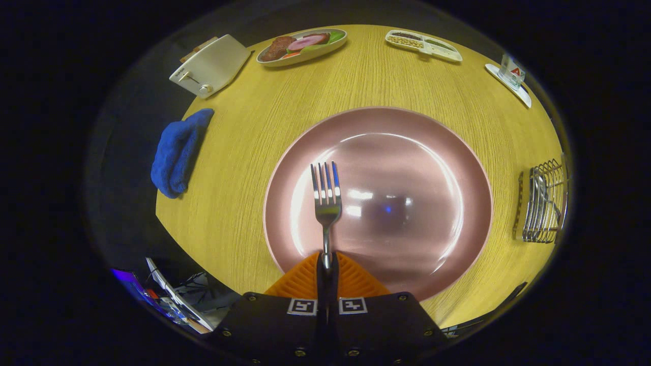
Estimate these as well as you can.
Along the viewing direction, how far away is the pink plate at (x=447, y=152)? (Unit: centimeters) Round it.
11 centimeters
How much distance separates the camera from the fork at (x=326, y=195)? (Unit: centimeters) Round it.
14 centimeters
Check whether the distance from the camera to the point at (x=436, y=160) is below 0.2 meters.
yes
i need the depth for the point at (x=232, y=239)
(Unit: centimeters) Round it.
16 centimeters
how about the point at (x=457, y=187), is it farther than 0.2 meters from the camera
no
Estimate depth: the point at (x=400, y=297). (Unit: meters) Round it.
0.06 meters
